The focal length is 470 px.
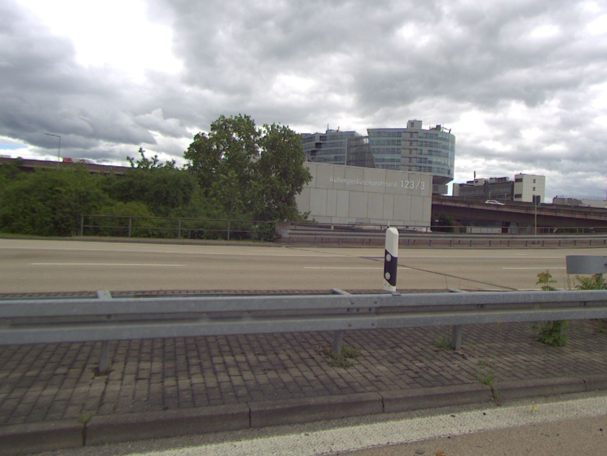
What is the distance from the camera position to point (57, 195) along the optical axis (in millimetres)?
25606

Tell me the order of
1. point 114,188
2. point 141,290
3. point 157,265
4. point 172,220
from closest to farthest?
point 141,290
point 157,265
point 172,220
point 114,188

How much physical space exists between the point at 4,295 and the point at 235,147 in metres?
50.0

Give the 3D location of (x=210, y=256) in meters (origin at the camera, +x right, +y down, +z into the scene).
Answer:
(-2.51, 0.74, 12.86)

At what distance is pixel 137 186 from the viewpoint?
90.5 ft

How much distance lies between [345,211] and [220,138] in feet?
92.0

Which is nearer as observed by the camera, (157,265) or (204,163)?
(157,265)

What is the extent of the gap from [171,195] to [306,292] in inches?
844

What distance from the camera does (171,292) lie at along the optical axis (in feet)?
22.2

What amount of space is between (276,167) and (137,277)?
5047 centimetres

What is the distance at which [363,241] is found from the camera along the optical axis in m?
25.8

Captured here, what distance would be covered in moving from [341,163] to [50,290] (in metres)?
73.1

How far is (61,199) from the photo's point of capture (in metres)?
24.7

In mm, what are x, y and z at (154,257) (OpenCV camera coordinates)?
(-3747, 706, 12077)

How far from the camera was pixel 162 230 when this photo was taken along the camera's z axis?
23927mm

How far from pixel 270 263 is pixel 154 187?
16.7 m

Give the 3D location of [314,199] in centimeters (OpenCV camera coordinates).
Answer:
(179, -444, 7749)

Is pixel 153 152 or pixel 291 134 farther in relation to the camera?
pixel 291 134

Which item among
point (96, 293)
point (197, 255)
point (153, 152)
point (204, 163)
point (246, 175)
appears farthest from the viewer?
point (246, 175)

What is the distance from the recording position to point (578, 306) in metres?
4.89

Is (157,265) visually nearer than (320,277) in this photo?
No

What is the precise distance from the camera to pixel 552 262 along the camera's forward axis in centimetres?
1454

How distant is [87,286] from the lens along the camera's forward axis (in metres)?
7.60
